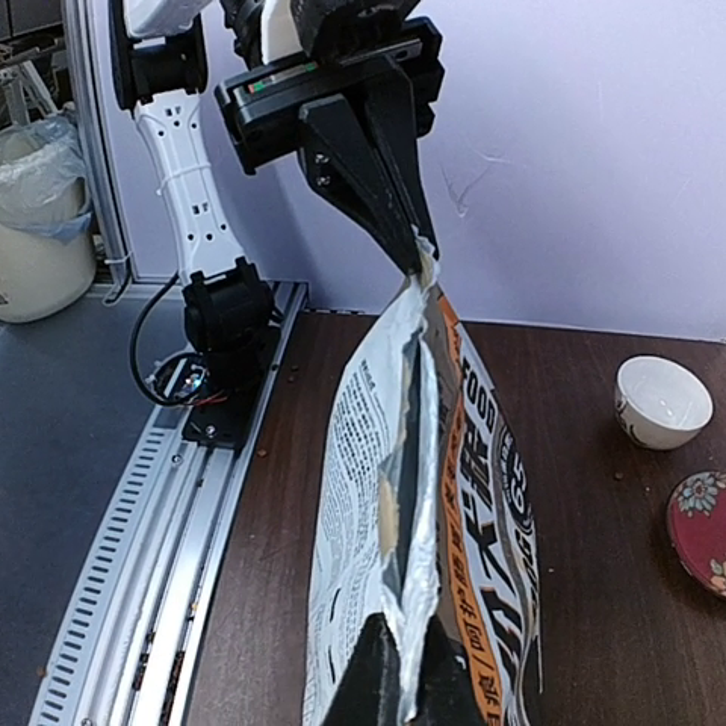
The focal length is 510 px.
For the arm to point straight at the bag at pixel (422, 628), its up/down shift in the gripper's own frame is 17mm up.
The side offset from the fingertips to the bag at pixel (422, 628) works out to 3mm to the right.
